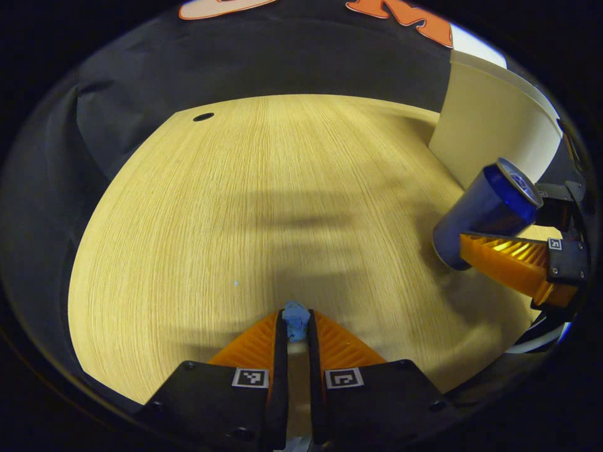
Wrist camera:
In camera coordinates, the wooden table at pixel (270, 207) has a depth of 18.9 centimetres.
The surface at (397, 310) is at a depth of 13.2 centimetres.
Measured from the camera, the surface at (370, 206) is 19.5 centimetres away.
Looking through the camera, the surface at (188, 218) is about 17.7 centimetres away.
